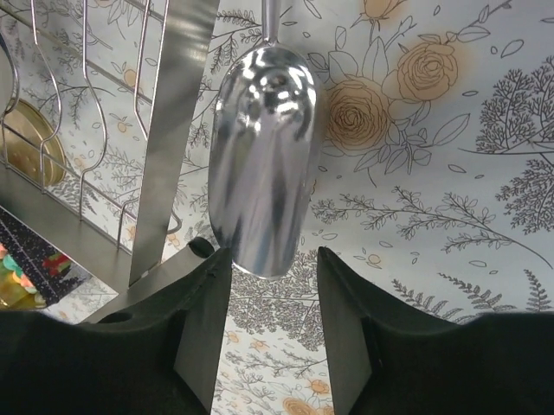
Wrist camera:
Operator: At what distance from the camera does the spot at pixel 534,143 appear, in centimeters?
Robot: approx. 15.3 cm
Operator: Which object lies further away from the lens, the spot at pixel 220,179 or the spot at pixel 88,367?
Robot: the spot at pixel 220,179
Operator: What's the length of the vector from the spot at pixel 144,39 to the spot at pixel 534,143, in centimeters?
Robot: approx. 22.2 cm
